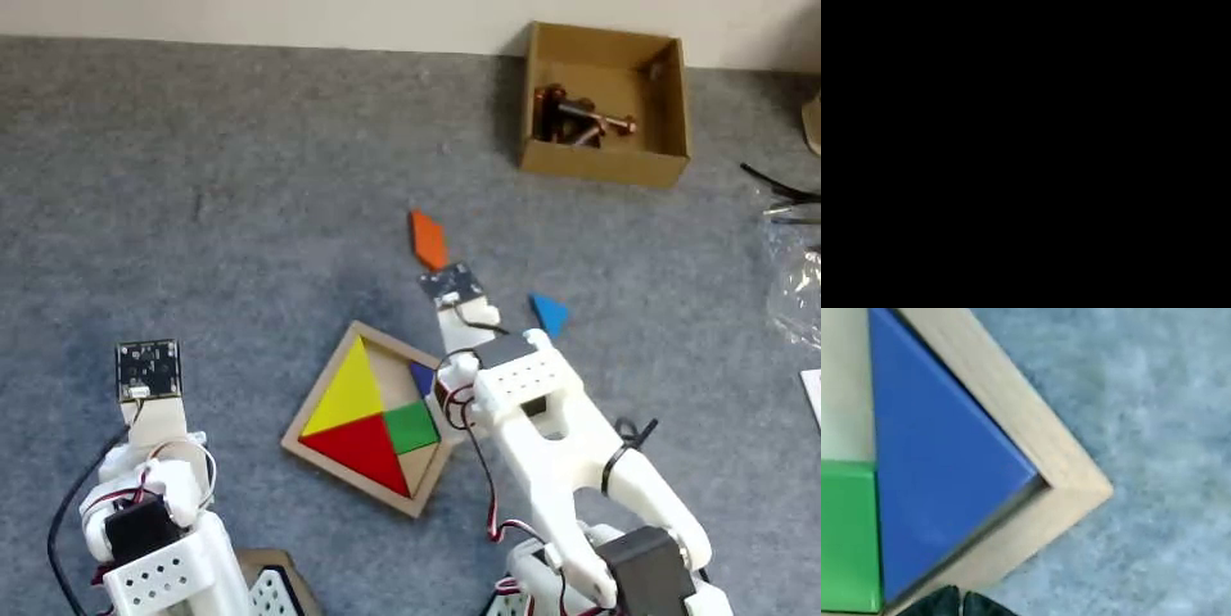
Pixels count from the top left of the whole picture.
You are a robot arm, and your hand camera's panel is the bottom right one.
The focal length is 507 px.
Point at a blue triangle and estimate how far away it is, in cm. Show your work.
Location: (939, 463)
Edge pixels: (876, 452), (1014, 446)
Apparent span = √((1014 - 876)² + (452 - 446)²) = 138 px
True span ≈ 2.9 cm
Distance from the camera = focal length · true span / apparent span = 507 · 2.9 / 138 = 10.7 cm
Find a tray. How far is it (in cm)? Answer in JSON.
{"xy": [985, 377], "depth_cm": 10.3}
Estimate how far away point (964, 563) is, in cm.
11.8
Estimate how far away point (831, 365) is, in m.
0.108
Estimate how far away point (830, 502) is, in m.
0.111
